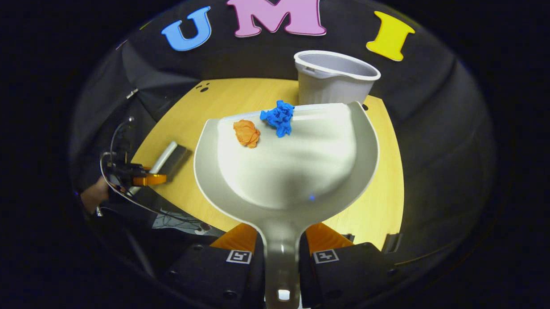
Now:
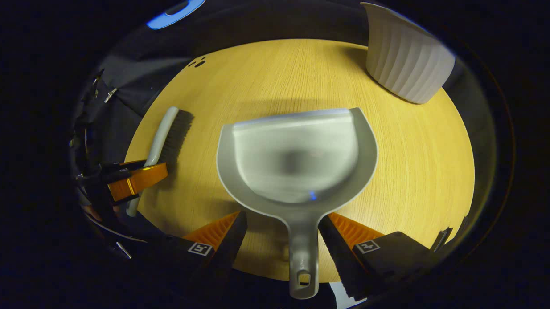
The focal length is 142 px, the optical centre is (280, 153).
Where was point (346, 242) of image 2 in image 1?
on the gripper
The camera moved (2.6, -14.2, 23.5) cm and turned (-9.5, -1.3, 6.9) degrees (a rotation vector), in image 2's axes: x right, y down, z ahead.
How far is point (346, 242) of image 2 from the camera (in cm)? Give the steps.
Match in image 1: it moves with the camera, so can't triangulate
Depth by eye ~ 7.7 cm
